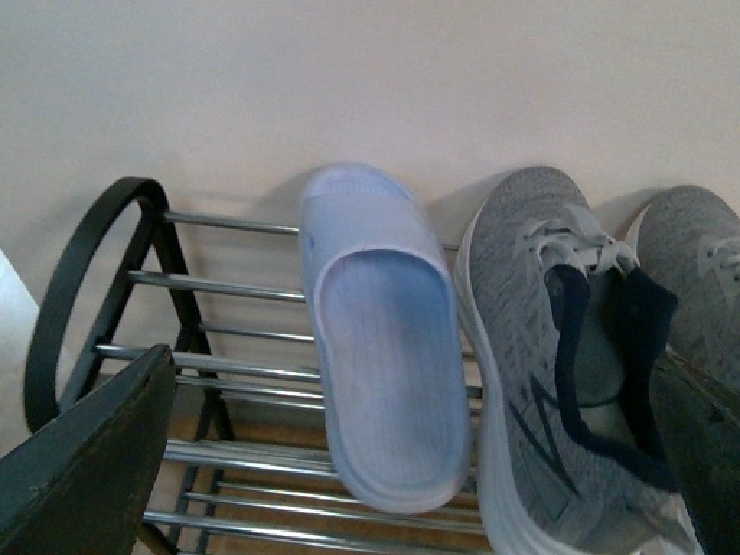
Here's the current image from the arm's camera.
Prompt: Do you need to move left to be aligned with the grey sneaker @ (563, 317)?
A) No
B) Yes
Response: A

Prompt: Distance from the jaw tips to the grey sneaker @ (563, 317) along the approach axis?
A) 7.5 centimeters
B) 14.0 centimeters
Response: B

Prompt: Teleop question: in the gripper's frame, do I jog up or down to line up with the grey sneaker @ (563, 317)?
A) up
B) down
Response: B

